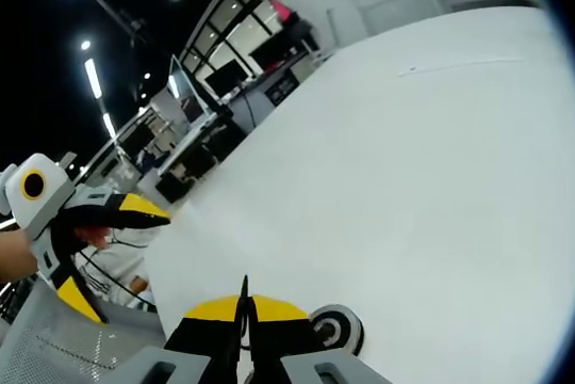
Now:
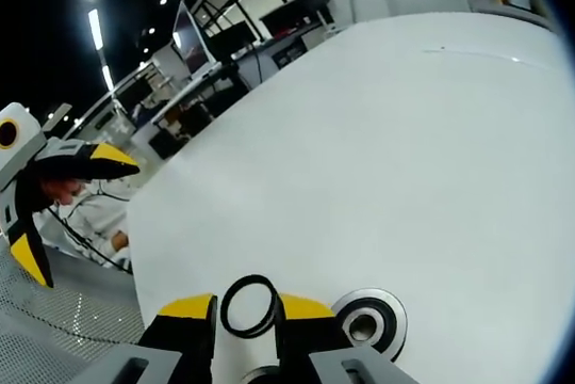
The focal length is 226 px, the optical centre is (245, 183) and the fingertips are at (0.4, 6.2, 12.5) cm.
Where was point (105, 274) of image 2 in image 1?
[131, 313]
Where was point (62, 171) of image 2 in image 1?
[93, 220]
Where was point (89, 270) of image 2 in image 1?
[115, 310]
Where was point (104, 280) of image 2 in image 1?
[131, 318]
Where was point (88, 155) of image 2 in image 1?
[117, 205]
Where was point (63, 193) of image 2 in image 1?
[97, 239]
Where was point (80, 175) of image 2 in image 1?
[112, 225]
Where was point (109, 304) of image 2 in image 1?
[137, 338]
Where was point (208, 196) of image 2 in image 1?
[220, 239]
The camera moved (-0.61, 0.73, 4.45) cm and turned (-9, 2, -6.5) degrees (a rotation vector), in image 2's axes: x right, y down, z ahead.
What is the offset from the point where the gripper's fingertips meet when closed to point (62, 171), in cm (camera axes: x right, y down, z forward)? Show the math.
Same point in image 1: (93, 220)
Lens distortion: too large to triangulate
Estimated depth ≈ 16.3 cm
Right of the camera ≈ -17.4 cm
Down from the camera ≈ -1.2 cm
From the fingertips = (right, down, depth) - fingertips = (-17.4, -1.2, 16.3) - (0.4, 6.2, 12.5) = (-17.8, -7.4, 3.8) cm
Is that point where the fingertips would close? no
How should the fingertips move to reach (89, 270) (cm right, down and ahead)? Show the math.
Same point in image 1: (115, 310)
Lens distortion: too large to triangulate
Estimated depth ≈ 21.8 cm
Right of the camera ≈ -19.4 cm
Down from the camera ≈ 10.9 cm
From the fingertips = (right, down, depth) - fingertips = (-19.4, 10.9, 21.8) - (0.4, 6.2, 12.5) = (-19.8, 4.7, 9.3) cm
Is that point where the fingertips would close? no
